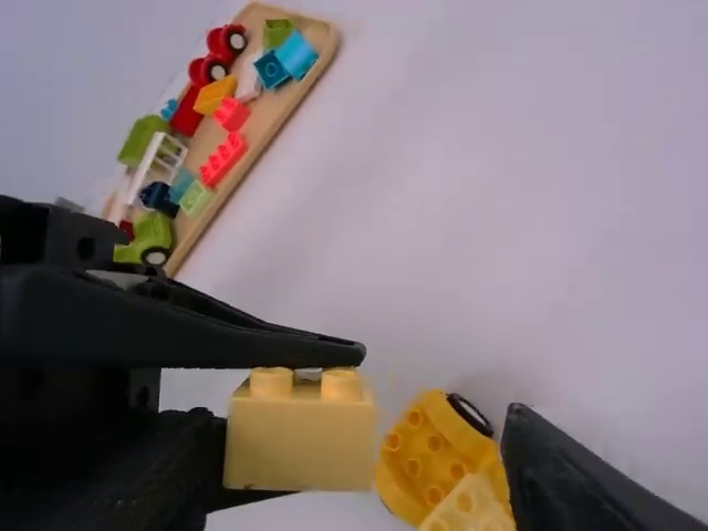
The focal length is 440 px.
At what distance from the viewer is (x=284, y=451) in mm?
93

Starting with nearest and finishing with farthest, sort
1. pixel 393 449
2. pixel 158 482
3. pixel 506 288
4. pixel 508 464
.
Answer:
pixel 158 482 < pixel 508 464 < pixel 393 449 < pixel 506 288

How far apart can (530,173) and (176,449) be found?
9.42 inches

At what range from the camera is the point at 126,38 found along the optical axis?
2.128ft

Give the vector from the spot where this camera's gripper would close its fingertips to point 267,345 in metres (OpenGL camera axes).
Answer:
(-0.021, 0.017, -0.007)

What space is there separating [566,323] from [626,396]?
4.1 cm

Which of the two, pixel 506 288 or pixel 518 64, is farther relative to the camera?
pixel 518 64

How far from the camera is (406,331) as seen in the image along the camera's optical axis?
26.5cm

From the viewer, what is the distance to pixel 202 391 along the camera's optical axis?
360 mm

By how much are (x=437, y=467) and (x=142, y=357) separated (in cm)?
15.7

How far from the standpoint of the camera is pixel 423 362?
25.1cm

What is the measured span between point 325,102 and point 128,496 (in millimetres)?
395

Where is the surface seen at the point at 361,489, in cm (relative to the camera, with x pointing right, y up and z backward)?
(0.1, -4.8, -9.4)

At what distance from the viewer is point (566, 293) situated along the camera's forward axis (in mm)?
217

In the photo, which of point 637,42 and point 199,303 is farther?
point 637,42

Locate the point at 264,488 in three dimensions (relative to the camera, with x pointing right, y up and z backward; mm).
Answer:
(-20, -47, -94)

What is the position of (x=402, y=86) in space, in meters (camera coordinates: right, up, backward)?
(0.038, 0.149, -0.350)

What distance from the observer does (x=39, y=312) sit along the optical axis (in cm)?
8.6

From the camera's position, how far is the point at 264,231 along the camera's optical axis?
391mm

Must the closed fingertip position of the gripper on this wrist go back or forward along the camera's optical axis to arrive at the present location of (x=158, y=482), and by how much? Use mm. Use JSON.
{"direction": "back", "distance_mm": 25}

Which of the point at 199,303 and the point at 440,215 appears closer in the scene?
the point at 199,303

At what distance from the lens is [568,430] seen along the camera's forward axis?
0.20 meters

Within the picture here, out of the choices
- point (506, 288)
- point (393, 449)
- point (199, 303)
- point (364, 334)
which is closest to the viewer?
point (199, 303)

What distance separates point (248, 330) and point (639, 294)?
0.18 m

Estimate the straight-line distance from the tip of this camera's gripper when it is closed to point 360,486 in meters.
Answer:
0.01

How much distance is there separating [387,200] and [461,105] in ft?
0.28

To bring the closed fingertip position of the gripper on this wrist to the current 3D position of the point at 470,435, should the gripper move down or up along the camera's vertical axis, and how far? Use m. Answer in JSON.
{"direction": "down", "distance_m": 0.039}
